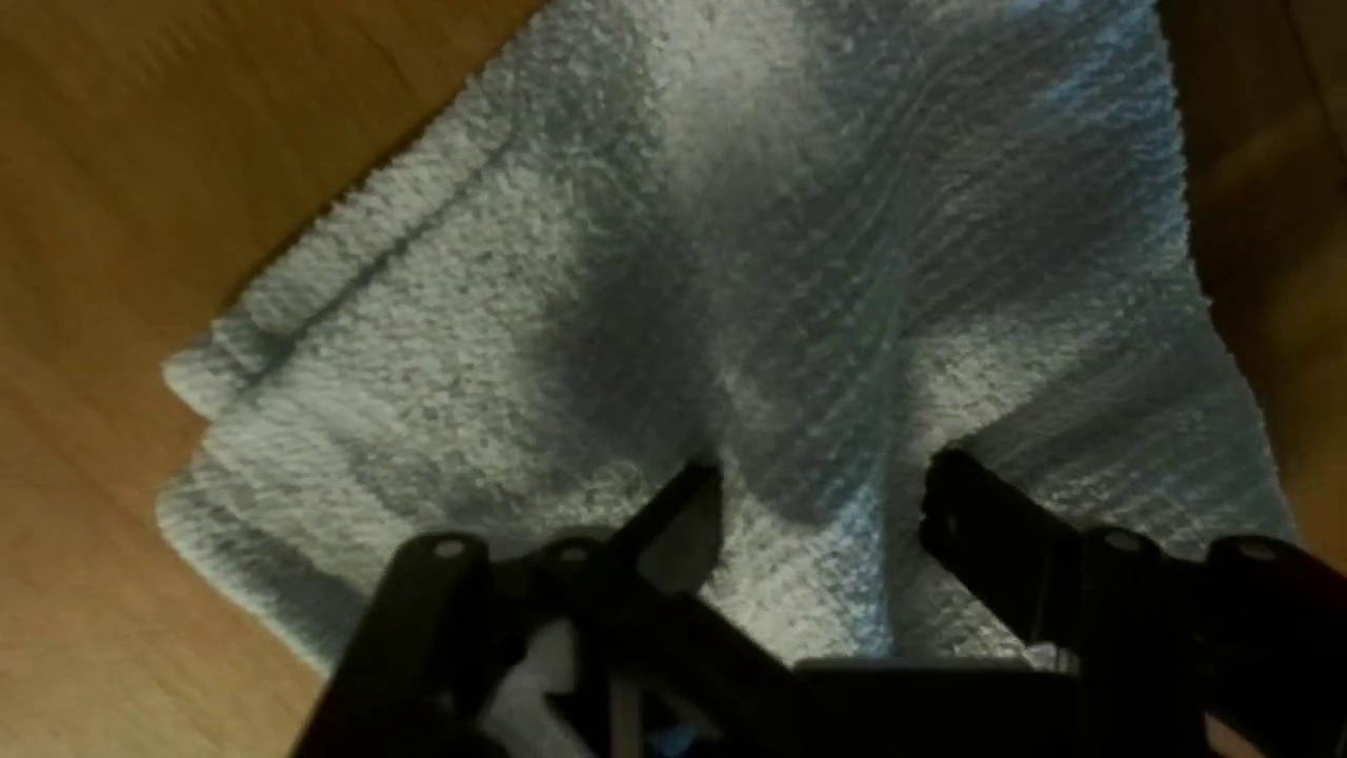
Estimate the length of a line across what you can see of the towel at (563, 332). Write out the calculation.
Physical size: about 19.1 cm
Opposite edges: (201, 339), (1207, 320)
Size in pixels = sqrt((1207 - 201)^2 + (339 - 320)^2) = 1006 px
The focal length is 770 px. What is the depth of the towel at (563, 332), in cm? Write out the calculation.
Distance from the camera = focal length * physical size / size in pixels = 770 * 19.1 / 1006 = 14.6 cm
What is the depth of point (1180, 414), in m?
0.152
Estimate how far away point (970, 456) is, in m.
0.152
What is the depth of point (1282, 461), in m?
0.176
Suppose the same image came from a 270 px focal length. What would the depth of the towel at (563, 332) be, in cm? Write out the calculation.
Distance from the camera = focal length * physical size / size in pixels = 270 * 19.1 / 1006 = 5.1 cm
